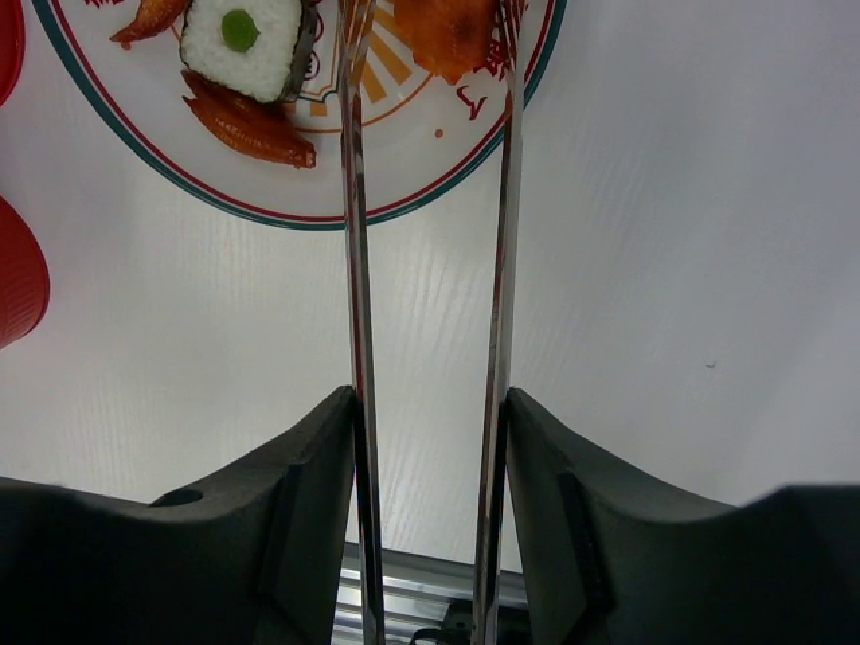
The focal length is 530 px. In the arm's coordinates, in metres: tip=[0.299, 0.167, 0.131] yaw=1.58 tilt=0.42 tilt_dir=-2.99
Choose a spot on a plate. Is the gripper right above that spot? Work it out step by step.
Plate: at (432, 131)
Where the gripper would land: (447, 259)
Offset right in the image ≈ -0.006 m
Offset up in the image ≈ 0.061 m
Image right, in the arm's axes = (cos(yaw), sin(yaw)) = (cos(1.58), sin(1.58)) = (-0.009, 1.000)
Image up, in the arm's axes = (-sin(yaw), cos(yaw)) = (-1.000, -0.009)
Move = offset right * image right + offset up * image up = -0.006 * (-0.009, 1.000) + 0.061 * (-1.000, -0.009) = (-0.061, -0.007) m
New position = tip + move = (0.299, 0.167) + (-0.061, -0.007) = (0.238, 0.160) m
Length of the move = sqrt((-0.061)^2 + (-0.007)^2) = 0.061 m
Lined up (within 0.02 m)? 0.061 >= 0.02, so no
